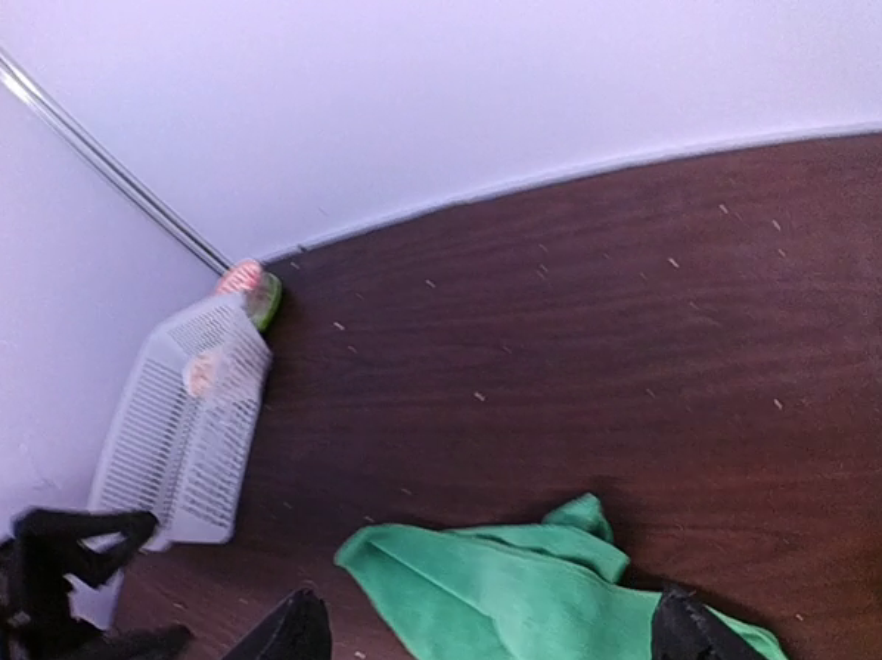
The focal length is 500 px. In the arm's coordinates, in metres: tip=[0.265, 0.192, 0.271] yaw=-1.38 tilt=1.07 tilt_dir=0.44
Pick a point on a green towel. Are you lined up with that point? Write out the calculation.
Green towel: at (512, 615)
Spot straight below the gripper: (653, 629)
Gap right in the picture ~ -0.079 m
Gap up in the picture ~ 0.017 m
Picture right, in the arm's axes = (cos(yaw), sin(yaw)) = (cos(-1.38), sin(-1.38)) = (0.190, -0.982)
Picture up, in the arm's axes = (-sin(yaw), cos(yaw)) = (0.982, 0.190)
Move = gap right * picture right + gap up * picture up = -0.079 * (0.190, -0.982) + 0.017 * (0.982, 0.190) = (0.002, 0.081) m
Target = tip + move = (0.265, 0.192) + (0.002, 0.081) = (0.267, 0.273) m
Distance to move = sqrt(0.002**2 + 0.081**2) = 0.081 m
Lined up (within 0.02 m)? 0.081 >= 0.02, so no
